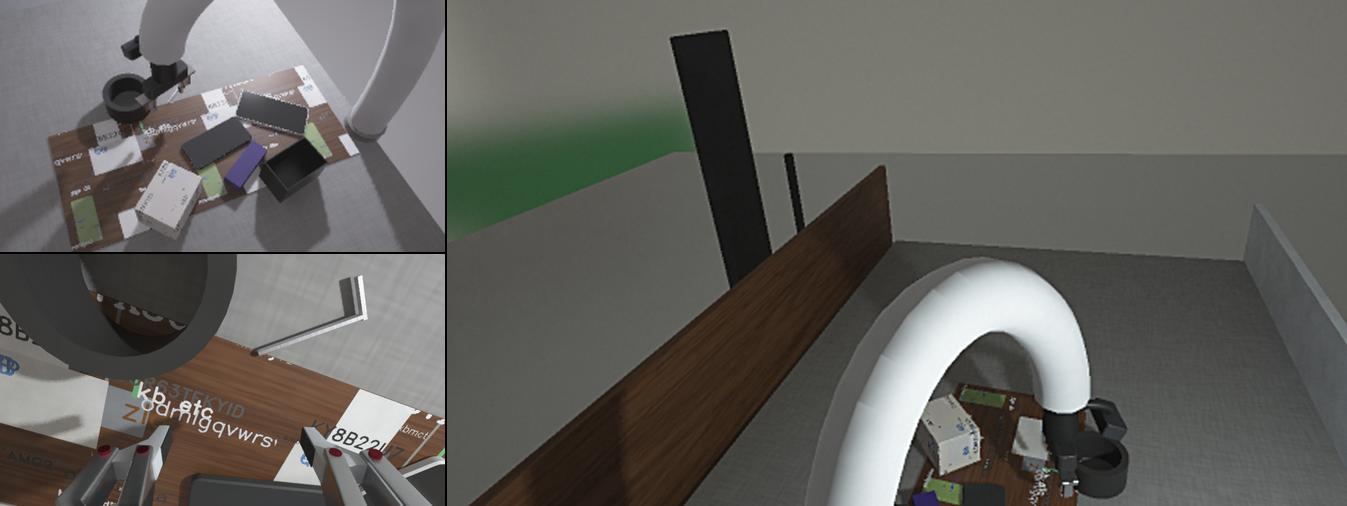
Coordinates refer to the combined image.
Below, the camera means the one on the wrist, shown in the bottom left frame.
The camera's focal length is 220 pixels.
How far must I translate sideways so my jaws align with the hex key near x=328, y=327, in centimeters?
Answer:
Right: 5.8 centimeters.
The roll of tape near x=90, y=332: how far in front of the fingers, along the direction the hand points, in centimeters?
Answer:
2.1 centimeters.
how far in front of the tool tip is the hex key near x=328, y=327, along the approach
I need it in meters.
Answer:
0.052 meters.
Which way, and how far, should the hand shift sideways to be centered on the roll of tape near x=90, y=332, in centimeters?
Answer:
Left: 7.3 centimeters.
